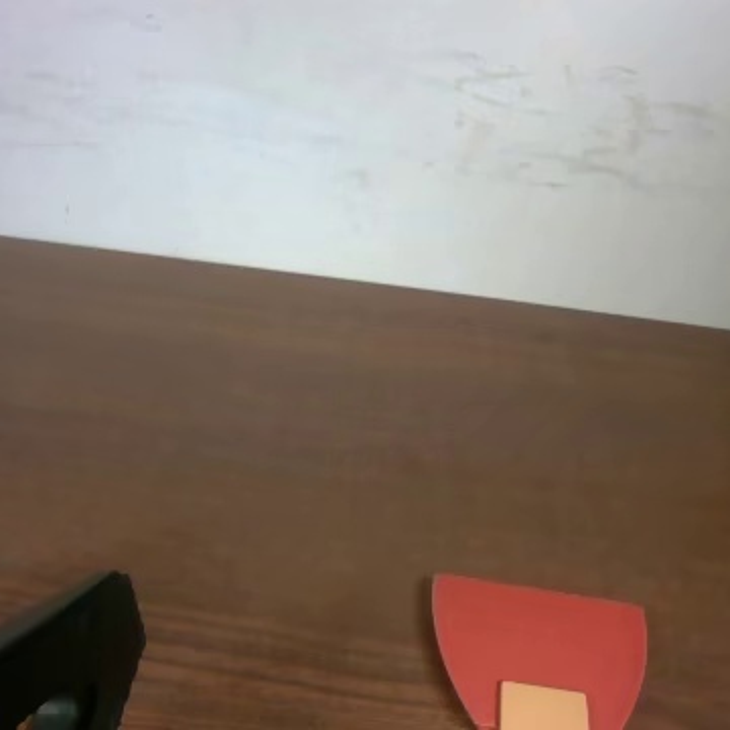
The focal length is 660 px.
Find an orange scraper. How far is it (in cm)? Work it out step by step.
Pixel: (542, 647)
Edge pixels: (440, 647), (641, 678)
Apparent span = sqrt((641 - 440)^2 + (678 - 647)^2) = 203 px
Physical span: about 8.4 cm
Depth = focal length * physical span / apparent span = 660 * 8.4 / 203 = 27.3 cm
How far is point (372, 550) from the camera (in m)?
0.334
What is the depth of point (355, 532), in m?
0.344
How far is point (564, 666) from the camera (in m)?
0.272
